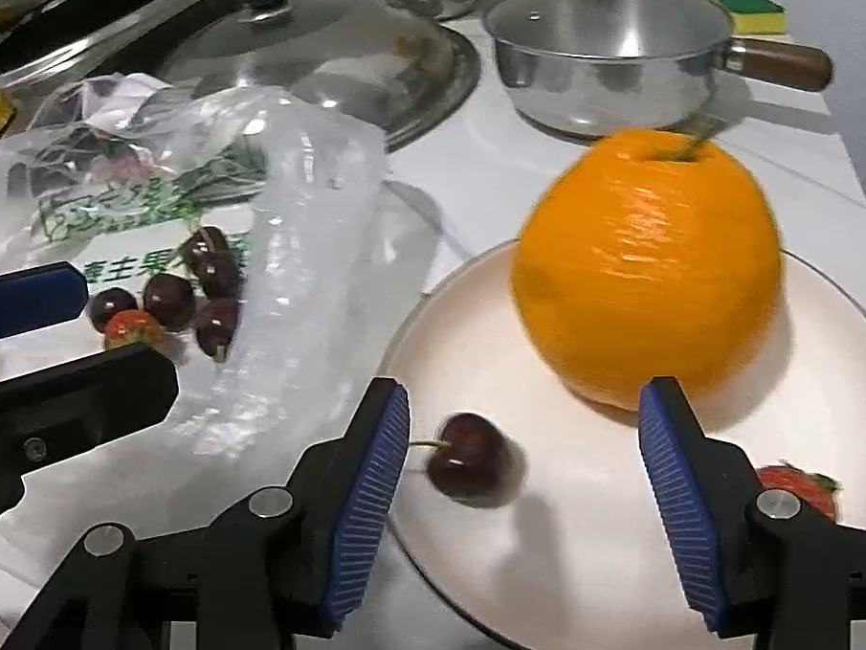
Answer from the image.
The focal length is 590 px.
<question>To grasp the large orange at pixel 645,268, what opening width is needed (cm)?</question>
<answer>Approximately 8.7 centimetres.</answer>
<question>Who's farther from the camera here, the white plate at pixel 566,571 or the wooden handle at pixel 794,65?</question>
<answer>The wooden handle.</answer>
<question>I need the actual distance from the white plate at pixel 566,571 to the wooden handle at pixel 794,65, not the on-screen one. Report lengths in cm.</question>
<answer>Approximately 31.4 centimetres.</answer>
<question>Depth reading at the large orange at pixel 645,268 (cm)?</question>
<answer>Approximately 15.9 centimetres.</answer>
